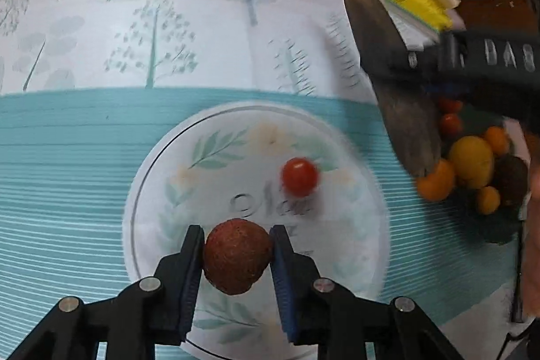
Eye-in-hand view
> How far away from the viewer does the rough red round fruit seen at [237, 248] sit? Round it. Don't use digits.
Ten centimetres.
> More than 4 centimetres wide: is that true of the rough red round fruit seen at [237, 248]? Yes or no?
No.
